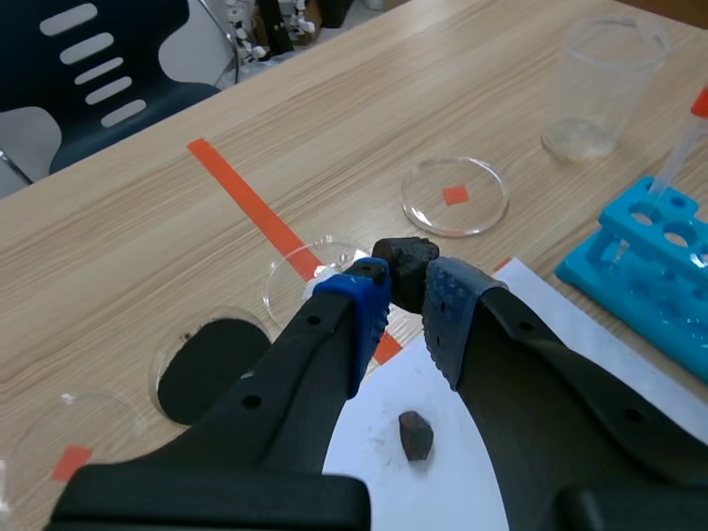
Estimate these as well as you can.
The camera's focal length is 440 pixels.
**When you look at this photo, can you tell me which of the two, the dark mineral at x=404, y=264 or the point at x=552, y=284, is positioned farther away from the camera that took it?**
point at x=552, y=284

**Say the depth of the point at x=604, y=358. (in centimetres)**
28.4

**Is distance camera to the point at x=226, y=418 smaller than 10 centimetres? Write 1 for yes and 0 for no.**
1

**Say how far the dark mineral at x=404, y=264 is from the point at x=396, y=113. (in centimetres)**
32.9

